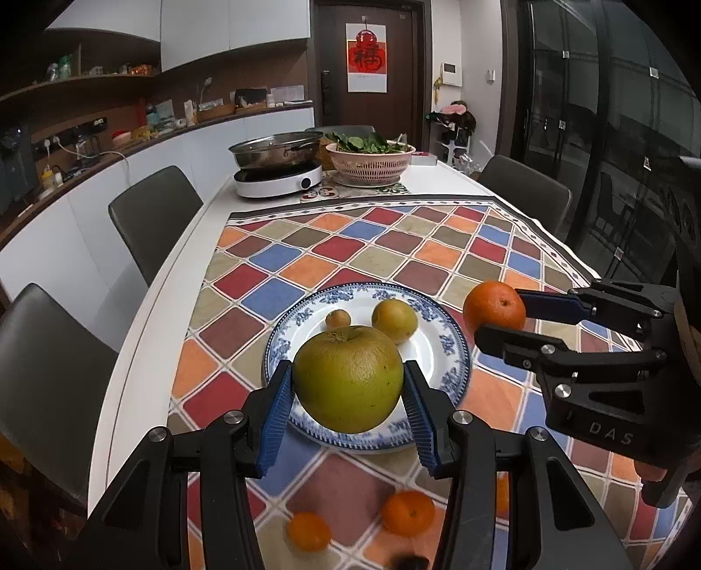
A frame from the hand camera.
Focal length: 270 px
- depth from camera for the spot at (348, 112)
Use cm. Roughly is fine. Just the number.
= 183
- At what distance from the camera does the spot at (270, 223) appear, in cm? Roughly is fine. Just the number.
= 54
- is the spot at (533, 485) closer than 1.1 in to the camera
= no
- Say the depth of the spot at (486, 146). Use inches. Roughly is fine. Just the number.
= 62
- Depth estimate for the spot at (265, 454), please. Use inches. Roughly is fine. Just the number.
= 3
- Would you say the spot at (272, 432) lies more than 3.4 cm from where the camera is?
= yes
